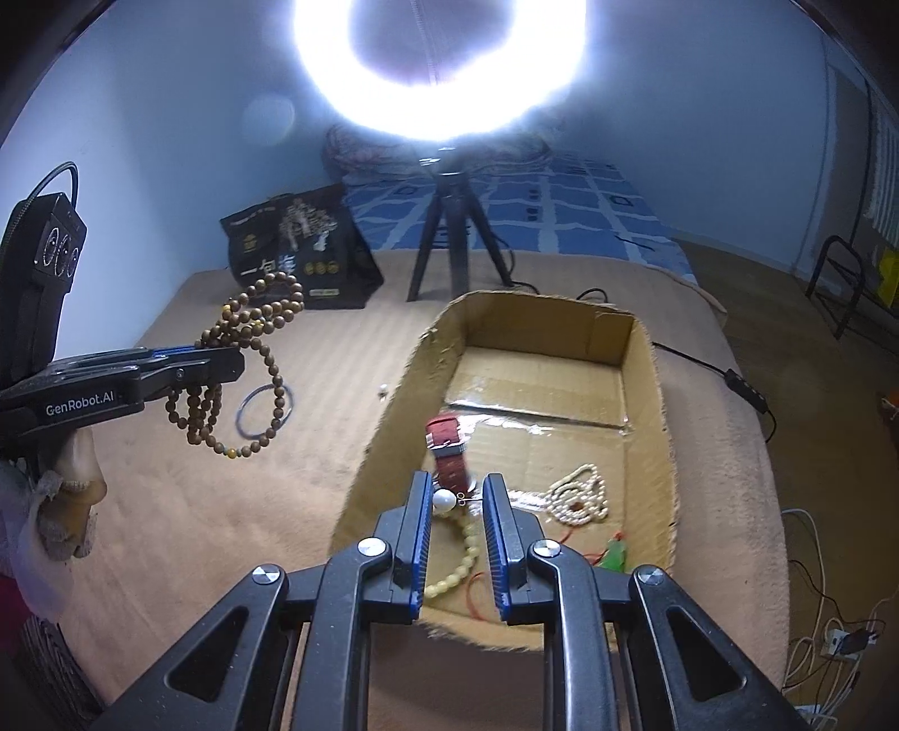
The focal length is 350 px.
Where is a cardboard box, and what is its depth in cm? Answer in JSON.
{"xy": [550, 384], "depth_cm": 30.0}
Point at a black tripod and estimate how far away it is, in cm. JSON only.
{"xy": [454, 199], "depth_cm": 29.9}
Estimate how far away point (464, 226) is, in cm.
31.2
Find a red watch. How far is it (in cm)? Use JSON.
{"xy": [441, 432], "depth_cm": 20.9}
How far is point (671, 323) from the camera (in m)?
0.358
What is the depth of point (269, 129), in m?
0.672
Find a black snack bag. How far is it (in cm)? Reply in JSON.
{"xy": [307, 234], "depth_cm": 39.0}
